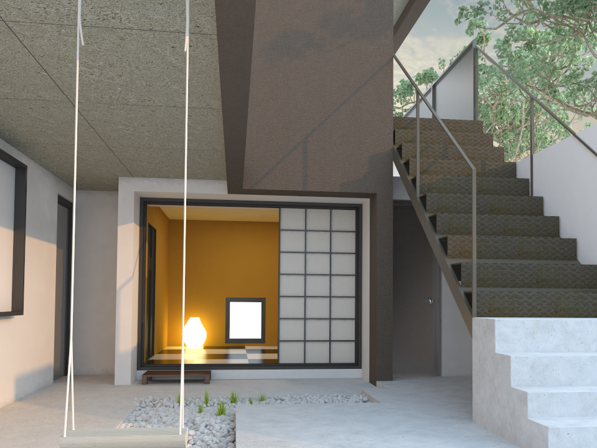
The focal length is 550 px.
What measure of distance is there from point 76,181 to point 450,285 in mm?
4183

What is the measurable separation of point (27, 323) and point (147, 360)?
1974 millimetres

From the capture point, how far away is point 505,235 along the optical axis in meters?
4.71

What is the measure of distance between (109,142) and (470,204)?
10.4ft

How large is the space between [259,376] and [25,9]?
454cm

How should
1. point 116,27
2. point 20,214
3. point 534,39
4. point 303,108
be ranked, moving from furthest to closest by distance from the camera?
point 534,39 > point 303,108 > point 20,214 > point 116,27

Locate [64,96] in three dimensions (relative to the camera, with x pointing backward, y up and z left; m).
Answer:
(-3.61, 0.80, 1.49)

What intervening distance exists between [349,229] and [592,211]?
9.25 feet

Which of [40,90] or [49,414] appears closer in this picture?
[40,90]

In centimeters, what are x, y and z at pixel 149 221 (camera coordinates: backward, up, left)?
(-695, 3, 187)

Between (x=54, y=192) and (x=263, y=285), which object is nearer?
(x=54, y=192)

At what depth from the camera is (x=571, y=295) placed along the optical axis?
3917 millimetres

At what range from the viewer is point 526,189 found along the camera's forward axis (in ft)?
17.4

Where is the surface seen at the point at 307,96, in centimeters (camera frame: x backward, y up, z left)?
(-593, 133, -9)

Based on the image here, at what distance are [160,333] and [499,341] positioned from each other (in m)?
5.61

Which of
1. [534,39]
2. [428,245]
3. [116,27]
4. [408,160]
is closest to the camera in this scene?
[116,27]

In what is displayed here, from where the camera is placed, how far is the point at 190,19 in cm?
263

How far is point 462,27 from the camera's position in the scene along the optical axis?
61.4 feet

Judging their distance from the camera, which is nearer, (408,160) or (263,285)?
(408,160)

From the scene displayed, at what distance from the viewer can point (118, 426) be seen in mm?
3812

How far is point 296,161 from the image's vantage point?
5.83m

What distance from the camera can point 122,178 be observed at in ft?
19.4

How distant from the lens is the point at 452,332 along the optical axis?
20.0 ft
